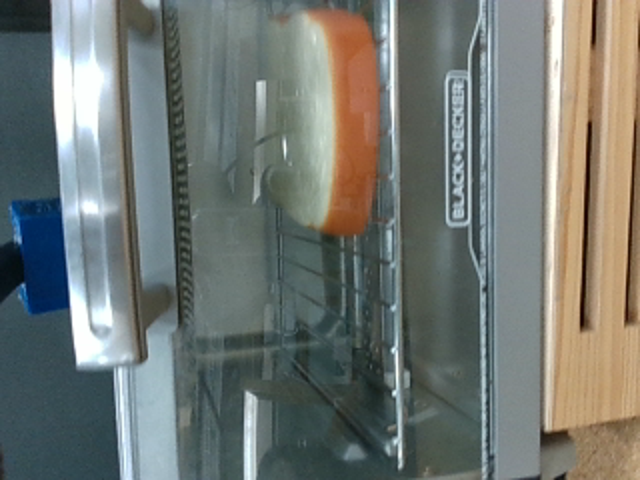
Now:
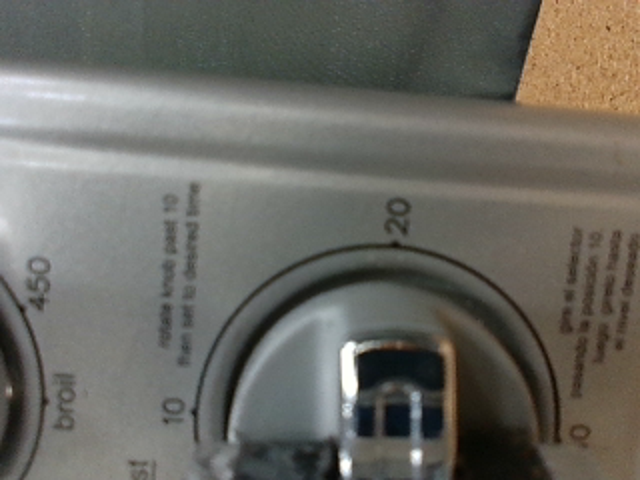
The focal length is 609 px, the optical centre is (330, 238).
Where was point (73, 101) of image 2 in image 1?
out of view
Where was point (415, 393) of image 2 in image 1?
out of view
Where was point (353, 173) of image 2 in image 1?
out of view
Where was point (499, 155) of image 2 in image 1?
out of view
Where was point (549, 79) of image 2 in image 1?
out of view
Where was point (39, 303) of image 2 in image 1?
out of view
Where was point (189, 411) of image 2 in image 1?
out of view
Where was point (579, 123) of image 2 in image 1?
out of view
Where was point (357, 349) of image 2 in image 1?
out of view
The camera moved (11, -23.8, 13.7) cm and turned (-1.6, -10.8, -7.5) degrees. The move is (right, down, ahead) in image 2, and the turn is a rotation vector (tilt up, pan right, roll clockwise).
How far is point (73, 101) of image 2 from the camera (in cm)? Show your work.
Match in image 1: out of view, so can't triangulate
Depth ≈ 6.8 cm
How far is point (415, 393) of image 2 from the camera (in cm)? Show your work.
Match in image 1: out of view, so can't triangulate
Depth ≈ 6.4 cm
